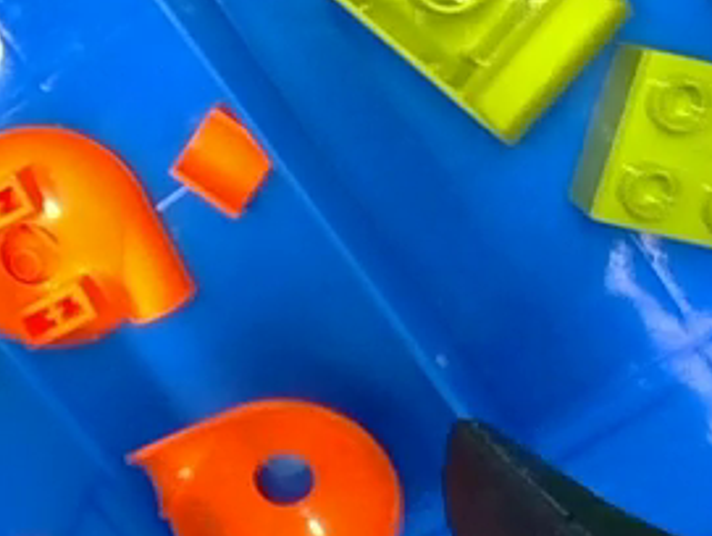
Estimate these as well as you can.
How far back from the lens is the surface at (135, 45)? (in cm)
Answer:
20.5 cm
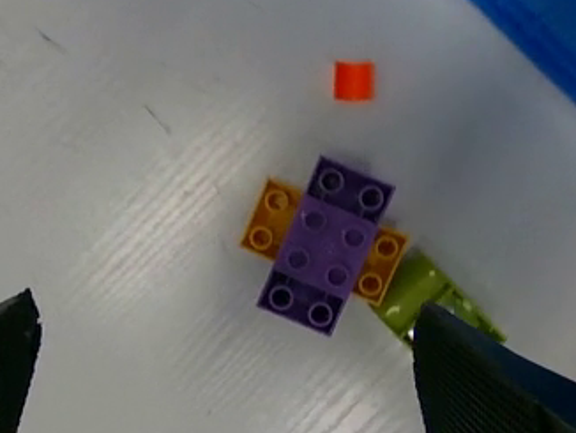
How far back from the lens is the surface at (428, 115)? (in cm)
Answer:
29.9 cm
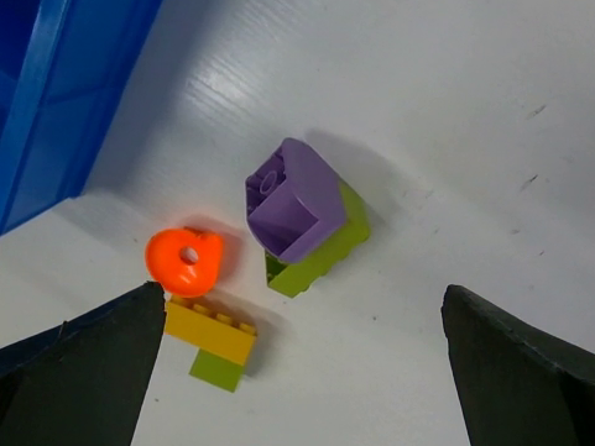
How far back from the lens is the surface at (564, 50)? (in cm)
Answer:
22.2 cm
